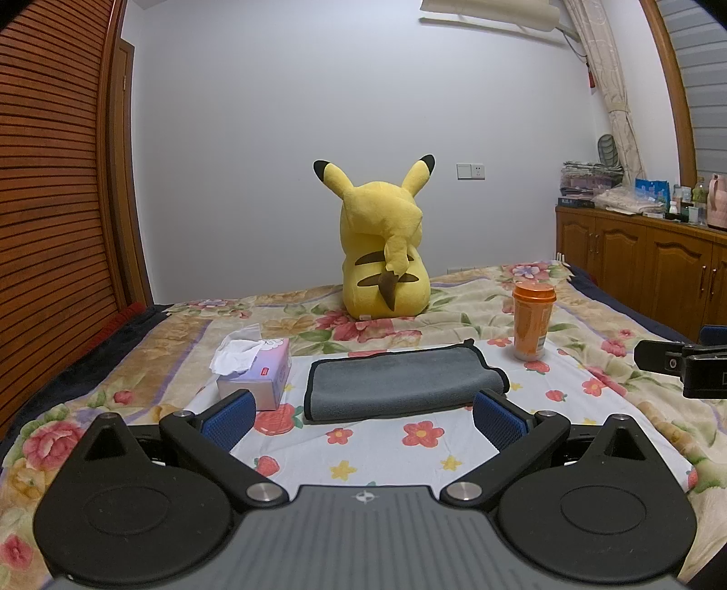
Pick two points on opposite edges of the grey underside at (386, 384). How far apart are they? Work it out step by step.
Actual size ≈ 28.7 cm
Opposite edges: (311, 393), (497, 373)
Apparent size = √((497 − 311)² + (393 − 373)²) = 187 px
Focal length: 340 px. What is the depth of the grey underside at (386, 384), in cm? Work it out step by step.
Depth = focal length × actual size ÷ apparent size = 340 × 28.7 ÷ 187 = 52.2 cm
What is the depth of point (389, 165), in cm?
175.1
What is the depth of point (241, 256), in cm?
183.6
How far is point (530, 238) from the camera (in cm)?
194.0
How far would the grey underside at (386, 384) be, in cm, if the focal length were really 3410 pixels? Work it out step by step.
Depth = focal length × actual size ÷ apparent size = 3410 × 28.7 ÷ 187 = 523.4 cm
